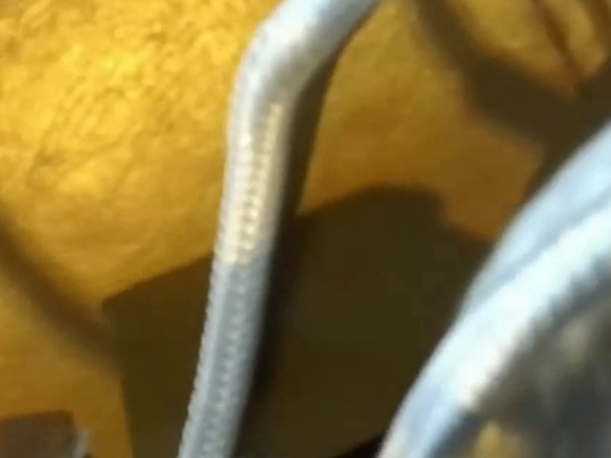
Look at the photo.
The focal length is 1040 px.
How much distance separates the camera from point (277, 352)? [inches]
It's roughly 5.7 inches from the lens.
What's the z-distance of point (293, 194) from the camera? [inches]
Maybe 5.4 inches.
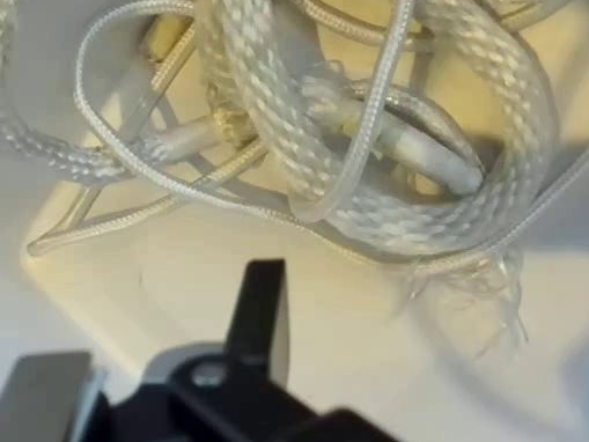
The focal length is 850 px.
How much distance separates the camera from point (498, 52)? [inches]
It's roughly 11.6 inches from the lens.
What's the z-distance of point (210, 212) from the camera? [inches]
Maybe 13.9 inches.
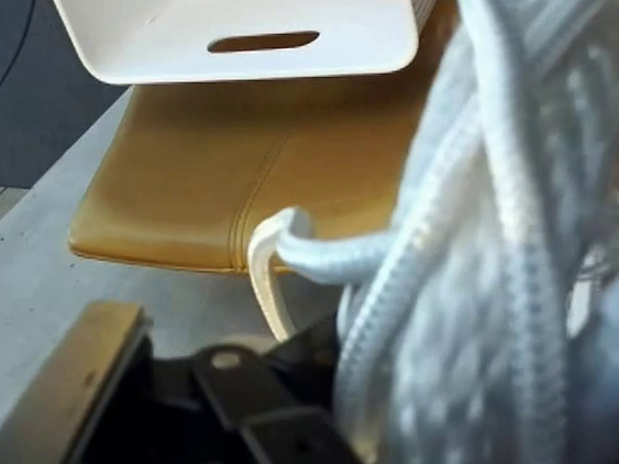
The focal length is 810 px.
How much distance separates the camera from point (103, 257)? [inches]
It's roughly 25.6 inches from the lens.
What's the z-distance of point (272, 65) from the camera? [inches]
Maybe 24.3 inches.
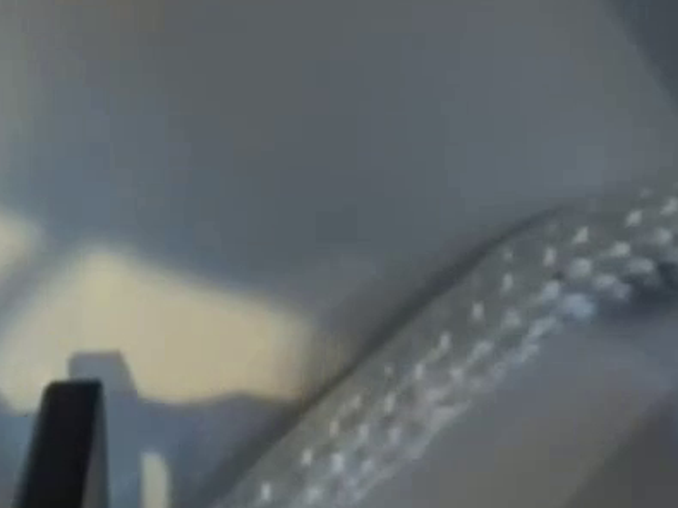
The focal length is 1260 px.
How much distance separates the camera from point (357, 364)? [inches]
It's roughly 6.9 inches from the lens.
What's the z-distance of point (90, 340) from the camera? [inches]
Maybe 6.8 inches.
